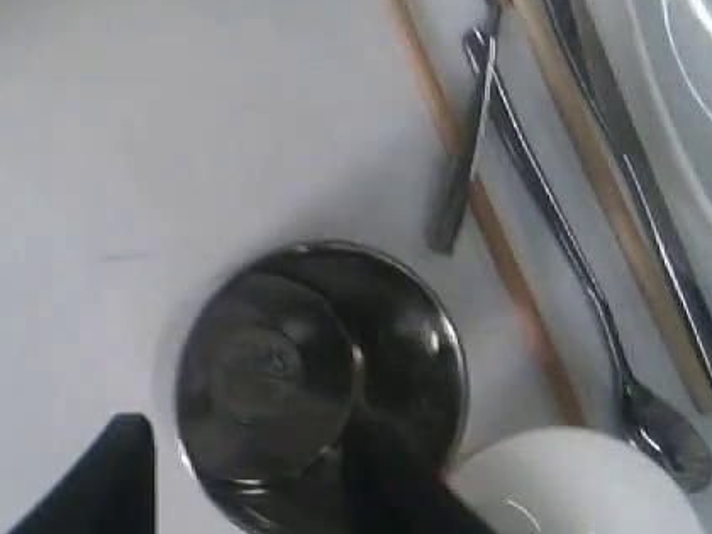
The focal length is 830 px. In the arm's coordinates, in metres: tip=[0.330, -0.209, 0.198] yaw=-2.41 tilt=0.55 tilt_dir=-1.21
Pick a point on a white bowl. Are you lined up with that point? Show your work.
White bowl: pixel (602, 519)
Where the gripper would land: (136, 416)
Error right in the image ~ 0.155 m
Error up in the image ~ -0.033 m
Image right, in the arm's axes = (cos(yaw), sin(yaw)) = (cos(-2.41), sin(-2.41)) = (-0.744, -0.668)
Image up, in the arm's axes = (-sin(yaw), cos(yaw)) = (0.668, -0.744)
Move = error right * image right + error up * image up = 0.155 * (-0.744, -0.668) + (-0.033) * (0.668, -0.744) = (-0.137, -0.079) m
Goal = tip + move = (0.330, -0.209) + (-0.137, -0.079) = (0.193, -0.288) m
Length of the move = sqrt((-0.137)**2 + (-0.079)**2) = 0.158 m
Lined up (within 0.02 m)? 0.158 >= 0.02, so no
